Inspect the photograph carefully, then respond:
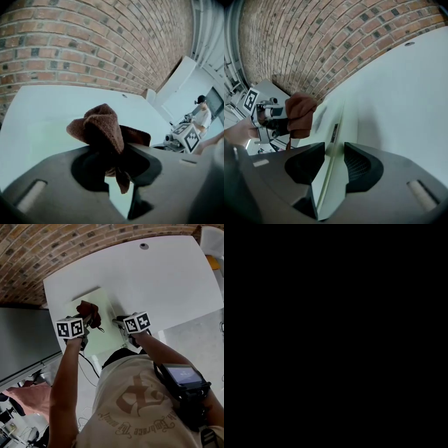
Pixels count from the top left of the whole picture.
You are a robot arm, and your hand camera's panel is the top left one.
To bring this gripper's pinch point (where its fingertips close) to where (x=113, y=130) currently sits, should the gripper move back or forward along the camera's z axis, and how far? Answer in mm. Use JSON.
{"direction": "back", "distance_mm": 35}

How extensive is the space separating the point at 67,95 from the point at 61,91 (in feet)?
0.137

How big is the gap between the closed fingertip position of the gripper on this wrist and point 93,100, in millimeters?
308

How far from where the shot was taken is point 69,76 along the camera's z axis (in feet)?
1.037

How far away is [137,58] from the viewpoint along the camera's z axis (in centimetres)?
42.5

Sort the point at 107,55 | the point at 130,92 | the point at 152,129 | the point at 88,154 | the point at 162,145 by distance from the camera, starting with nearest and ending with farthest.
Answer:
the point at 88,154, the point at 162,145, the point at 107,55, the point at 152,129, the point at 130,92

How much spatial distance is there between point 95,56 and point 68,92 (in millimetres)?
250

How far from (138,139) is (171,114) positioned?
1597 mm

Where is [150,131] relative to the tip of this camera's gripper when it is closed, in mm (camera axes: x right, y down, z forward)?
(256, 86, 299)

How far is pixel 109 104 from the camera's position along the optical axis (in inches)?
15.94

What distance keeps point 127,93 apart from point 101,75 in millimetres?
372

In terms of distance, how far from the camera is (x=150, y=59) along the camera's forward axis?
488 millimetres

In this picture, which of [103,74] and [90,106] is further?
[103,74]

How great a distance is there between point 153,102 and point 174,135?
4.301 feet

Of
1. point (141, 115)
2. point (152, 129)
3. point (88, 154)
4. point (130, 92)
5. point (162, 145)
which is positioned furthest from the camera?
point (130, 92)

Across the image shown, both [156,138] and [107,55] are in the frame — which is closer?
[107,55]

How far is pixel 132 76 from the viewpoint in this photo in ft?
1.888

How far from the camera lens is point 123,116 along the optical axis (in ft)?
1.275

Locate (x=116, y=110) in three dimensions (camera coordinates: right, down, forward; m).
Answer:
(0.028, -0.007, 0.395)

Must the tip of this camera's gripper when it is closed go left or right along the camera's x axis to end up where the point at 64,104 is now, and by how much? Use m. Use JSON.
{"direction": "left", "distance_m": 0.223}

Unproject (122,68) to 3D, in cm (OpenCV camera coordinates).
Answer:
(8.1, -33.8, 45.6)

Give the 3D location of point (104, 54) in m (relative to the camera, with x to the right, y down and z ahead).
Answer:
(-0.046, -0.339, 0.314)

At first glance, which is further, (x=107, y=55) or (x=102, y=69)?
(x=102, y=69)

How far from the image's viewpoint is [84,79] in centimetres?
37.8

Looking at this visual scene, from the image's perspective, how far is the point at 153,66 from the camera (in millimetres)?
583

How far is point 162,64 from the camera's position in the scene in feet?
2.052

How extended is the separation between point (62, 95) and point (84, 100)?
113 mm
